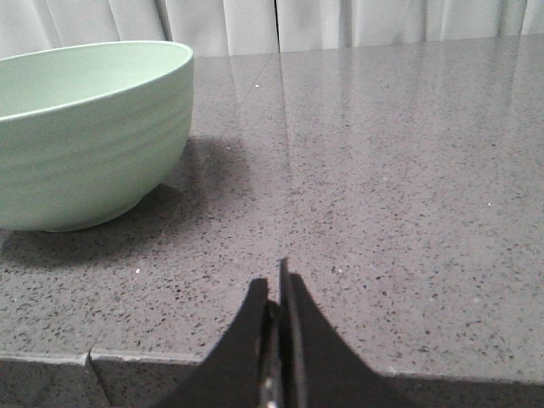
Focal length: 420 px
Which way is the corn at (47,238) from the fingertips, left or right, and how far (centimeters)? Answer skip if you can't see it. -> skip
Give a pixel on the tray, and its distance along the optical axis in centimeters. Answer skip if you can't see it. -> skip
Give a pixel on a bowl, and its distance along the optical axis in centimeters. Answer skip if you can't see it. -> (86,127), 21.1 centimeters
